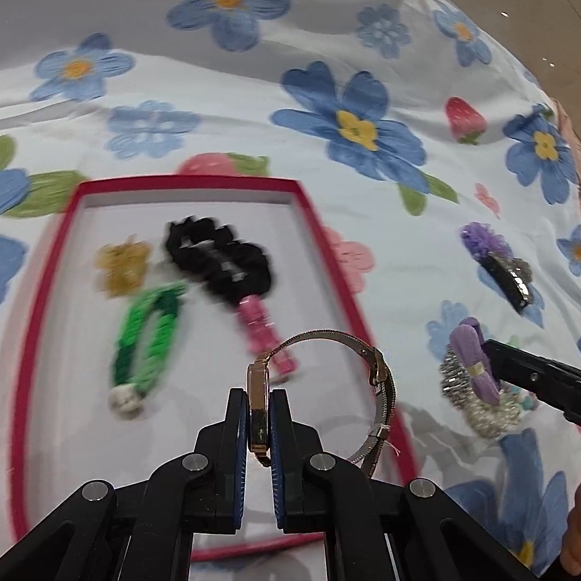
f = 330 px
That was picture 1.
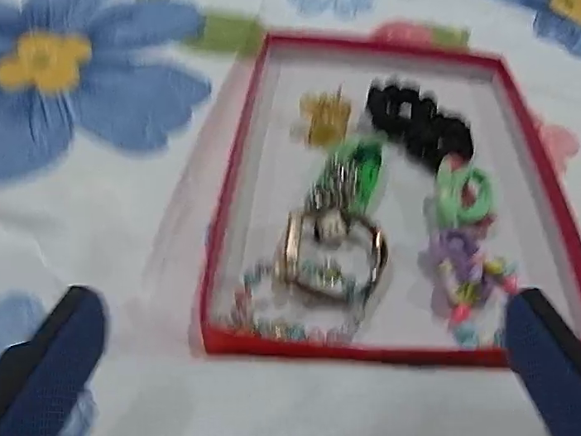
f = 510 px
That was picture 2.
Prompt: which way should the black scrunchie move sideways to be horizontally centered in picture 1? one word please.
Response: right

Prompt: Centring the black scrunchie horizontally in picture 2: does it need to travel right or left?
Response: left

